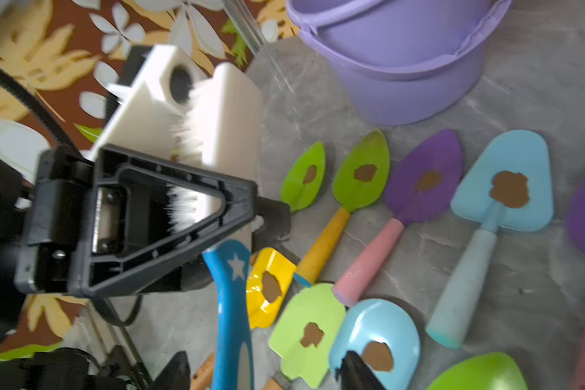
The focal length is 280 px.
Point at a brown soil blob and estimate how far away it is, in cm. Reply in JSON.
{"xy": [508, 183], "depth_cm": 26.1}
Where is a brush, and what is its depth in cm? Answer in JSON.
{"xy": [215, 133], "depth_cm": 13.4}
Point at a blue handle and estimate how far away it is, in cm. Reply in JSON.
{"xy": [226, 260], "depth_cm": 12.7}
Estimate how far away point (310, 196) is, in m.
0.399
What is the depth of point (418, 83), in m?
0.297
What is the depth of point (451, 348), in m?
0.235
